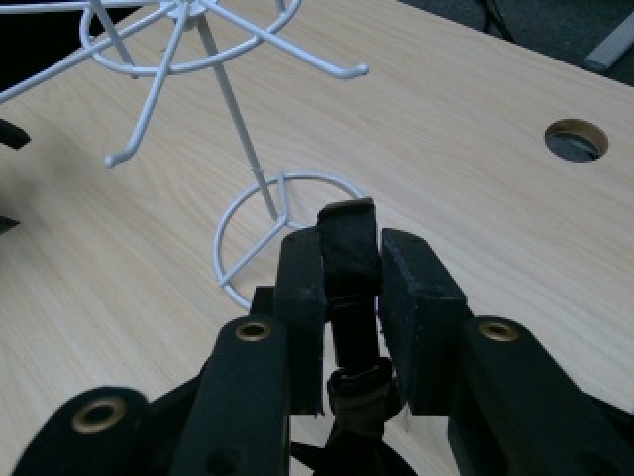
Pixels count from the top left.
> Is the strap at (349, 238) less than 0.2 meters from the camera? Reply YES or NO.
YES
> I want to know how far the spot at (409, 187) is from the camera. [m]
0.367 meters
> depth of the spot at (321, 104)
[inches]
17.1 inches
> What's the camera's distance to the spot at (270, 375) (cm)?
6.1 centimeters
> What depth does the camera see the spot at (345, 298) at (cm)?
10.0 centimeters
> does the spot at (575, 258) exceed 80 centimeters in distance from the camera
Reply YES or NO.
NO
